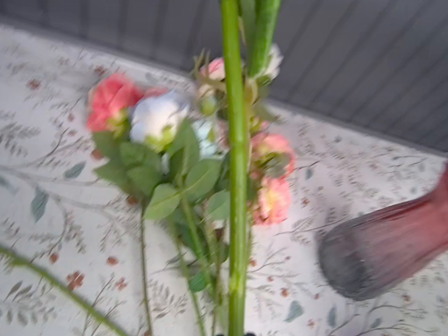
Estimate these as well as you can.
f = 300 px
**Question:** Which side of the white rose at pixel [160, 112], right or left in the image, would need padding to protect it from a sideways knock against the vase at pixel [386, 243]?
**Answer:** Right

**Question:** To push the vase off the farther of the photo's left and right edges, which side of it do I poke, left or right?
**Answer:** Right

**Question:** In a y-up frame laid over the photo, is the y component of the offset vector from the vase toward the white rose at pixel [160, 112] positive or negative?
**Answer:** Positive

